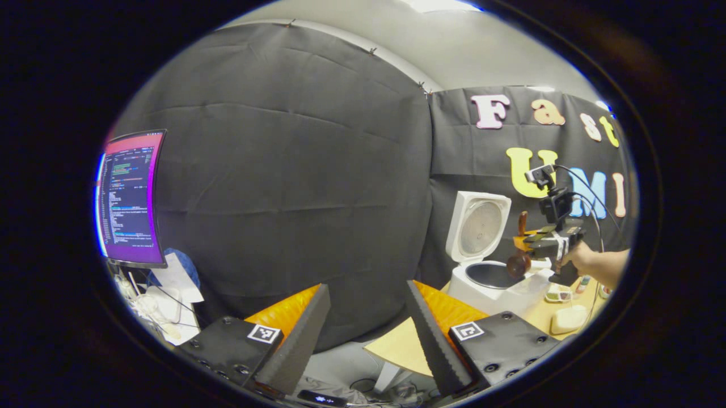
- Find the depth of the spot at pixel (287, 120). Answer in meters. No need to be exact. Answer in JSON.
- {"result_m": 0.58}
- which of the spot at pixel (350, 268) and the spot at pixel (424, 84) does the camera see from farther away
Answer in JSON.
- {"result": "spot at pixel (424, 84)"}
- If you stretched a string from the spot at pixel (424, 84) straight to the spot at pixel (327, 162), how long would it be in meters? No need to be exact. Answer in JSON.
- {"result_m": 1.45}
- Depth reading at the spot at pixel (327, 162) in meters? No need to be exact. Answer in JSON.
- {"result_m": 0.74}
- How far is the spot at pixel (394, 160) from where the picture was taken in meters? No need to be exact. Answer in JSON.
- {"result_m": 1.02}
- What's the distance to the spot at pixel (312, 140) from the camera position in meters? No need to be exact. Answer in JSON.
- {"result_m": 0.68}
